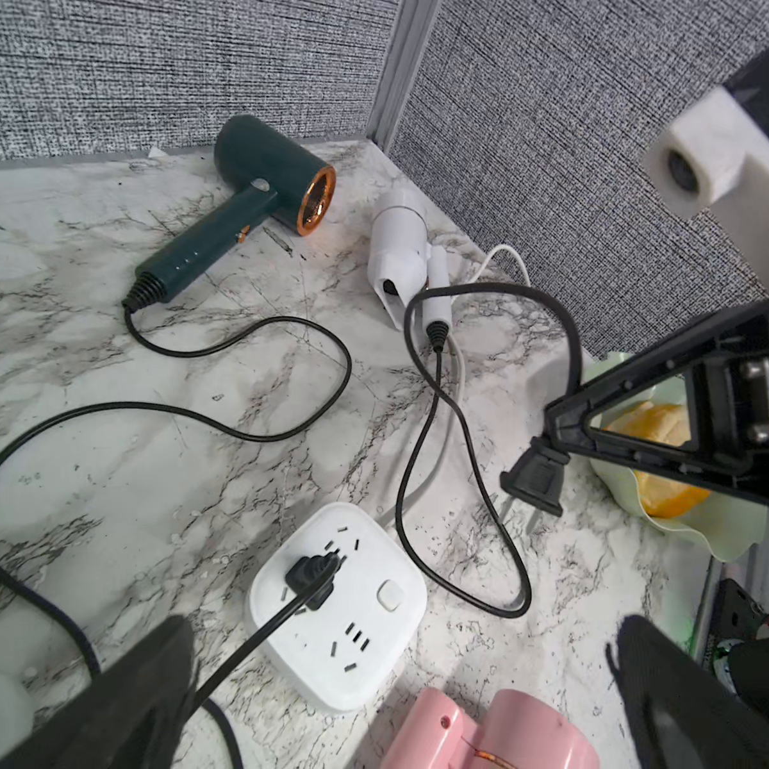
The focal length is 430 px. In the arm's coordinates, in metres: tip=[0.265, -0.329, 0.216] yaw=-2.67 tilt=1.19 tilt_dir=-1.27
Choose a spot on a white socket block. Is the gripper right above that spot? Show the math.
White socket block: pixel (301, 656)
Spot straight below the gripper: (252, 716)
Error right in the picture: about 0.017 m
Error up in the picture: about 0.024 m
Picture right, in the arm's axes = (cos(yaw), sin(yaw)) = (cos(-2.67), sin(-2.67)) = (-0.891, -0.454)
Picture up, in the arm's axes = (-sin(yaw), cos(yaw)) = (0.454, -0.891)
Move = error right * picture right + error up * picture up = 0.017 * (-0.891, -0.454) + 0.024 * (0.454, -0.891) = (-0.004, -0.029) m
Target = tip + move = (0.265, -0.329) + (-0.004, -0.029) = (0.261, -0.358) m
Length of the move = sqrt((-0.004)^2 + (-0.029)^2) = 0.029 m
Lined up (within 0.02 m)? 0.029 >= 0.02, so no
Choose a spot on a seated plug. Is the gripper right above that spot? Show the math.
Seated plug: pixel (310, 572)
Spot straight below the gripper: (252, 716)
Error right in the picture: about 0.012 m
Error up in the picture: about 0.058 m
Picture right, in the arm's axes = (cos(yaw), sin(yaw)) = (cos(-2.67), sin(-2.67)) = (-0.891, -0.454)
Picture up, in the arm's axes = (-sin(yaw), cos(yaw)) = (0.454, -0.891)
Move = error right * picture right + error up * picture up = 0.012 * (-0.891, -0.454) + 0.058 * (0.454, -0.891) = (0.016, -0.057) m
Target = tip + move = (0.265, -0.329) + (0.016, -0.057) = (0.281, -0.386) m
Length of the move = sqrt(0.016^2 + (-0.057)^2) = 0.059 m
Lined up (within 0.02 m)? 0.059 >= 0.02, so no
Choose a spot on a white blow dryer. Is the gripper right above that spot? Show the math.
White blow dryer: pixel (400, 266)
Spot straight below the gripper: (252, 716)
Error right in the picture: about 0.062 m
Error up in the picture: about 0.332 m
Picture right, in the arm's axes = (cos(yaw), sin(yaw)) = (cos(-2.67), sin(-2.67)) = (-0.891, -0.454)
Picture up, in the arm's axes = (-sin(yaw), cos(yaw)) = (0.454, -0.891)
Move = error right * picture right + error up * picture up = 0.062 * (-0.891, -0.454) + 0.332 * (0.454, -0.891) = (0.095, -0.324) m
Target = tip + move = (0.265, -0.329) + (0.095, -0.324) = (0.360, -0.653) m
Length of the move = sqrt(0.095^2 + (-0.324)^2) = 0.338 m
Lined up (within 0.02 m)? 0.338 >= 0.02, so no
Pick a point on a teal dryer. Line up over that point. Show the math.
Teal dryer: pixel (261, 173)
Spot straight below the gripper: (252, 716)
Error right in the picture: about -0.085 m, ignoring height (the point only appears right of the landing spot because of the viewpoint)
Error up in the picture: about 0.405 m
Picture right, in the arm's axes = (cos(yaw), sin(yaw)) = (cos(-2.67), sin(-2.67)) = (-0.891, -0.454)
Picture up, in the arm's axes = (-sin(yaw), cos(yaw)) = (0.454, -0.891)
Move = error right * picture right + error up * picture up = -0.085 * (-0.891, -0.454) + 0.405 * (0.454, -0.891) = (0.260, -0.322) m
Target = tip + move = (0.265, -0.329) + (0.260, -0.322) = (0.525, -0.651) m
Length of the move = sqrt(0.260^2 + (-0.322)^2) = 0.414 m
Already lined up (within 0.02 m)? 0.414 >= 0.02, so no
